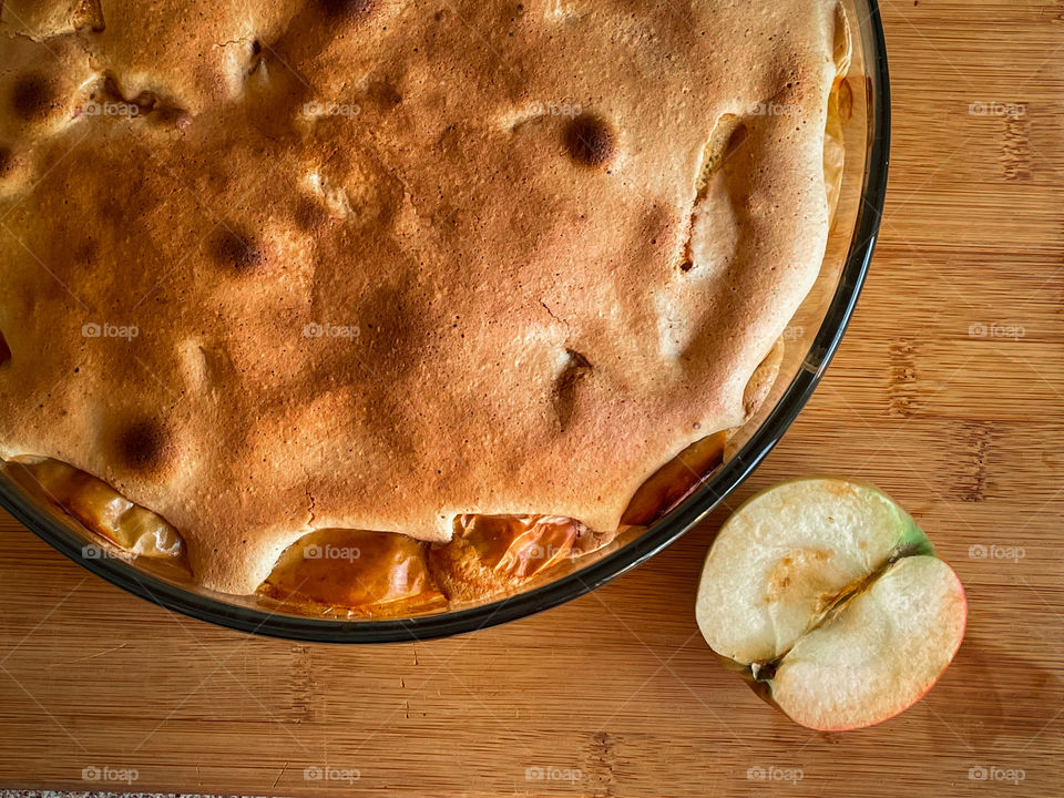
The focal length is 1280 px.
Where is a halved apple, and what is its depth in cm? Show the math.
Location: (831, 603)
Opposite edges: (720, 532), (940, 672)
Size in pixels = sqrt((940 - 720)^2 + (672 - 532)^2) = 261 px
True size ≈ 6.9 cm
Depth = focal length * true size / size in pixels = 1280 * 6.9 / 261 = 33.8 cm
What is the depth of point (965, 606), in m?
0.34
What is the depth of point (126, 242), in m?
0.29
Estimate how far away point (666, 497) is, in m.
0.30
